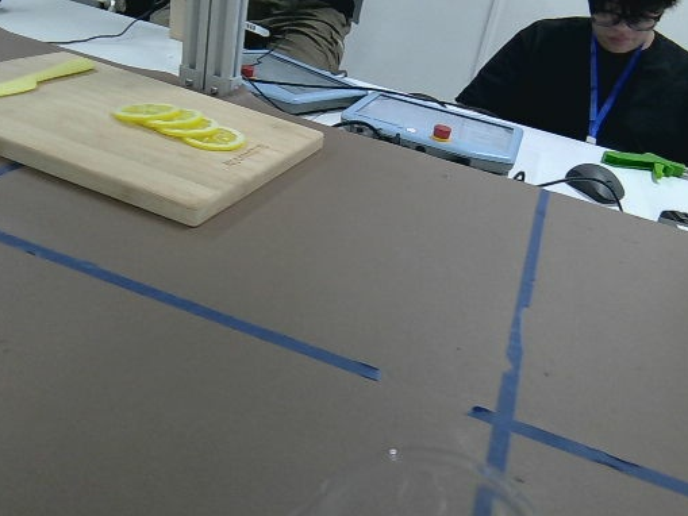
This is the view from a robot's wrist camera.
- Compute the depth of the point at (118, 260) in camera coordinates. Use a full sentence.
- From where the picture was taken, the point at (118, 260) is about 404 millimetres away.
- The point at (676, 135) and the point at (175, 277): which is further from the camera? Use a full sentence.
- Of the point at (676, 135) and the point at (175, 277), the camera is farther from the point at (676, 135).
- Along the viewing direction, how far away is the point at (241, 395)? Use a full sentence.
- The camera is separated from the point at (241, 395) by 318 millimetres.
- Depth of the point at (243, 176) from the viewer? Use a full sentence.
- In camera coordinates, the point at (243, 176) has a depth of 512 millimetres.
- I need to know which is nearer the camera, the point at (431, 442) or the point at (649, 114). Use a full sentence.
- Between the point at (649, 114) and the point at (431, 442), the nearer to the camera turns out to be the point at (431, 442).
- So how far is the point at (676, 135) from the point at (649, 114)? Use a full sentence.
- The straight-line distance between the point at (676, 135) and the point at (649, 114) is 78 millimetres.
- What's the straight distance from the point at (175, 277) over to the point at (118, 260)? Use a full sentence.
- The segment joining the point at (175, 277) and the point at (118, 260) has a length of 39 millimetres.
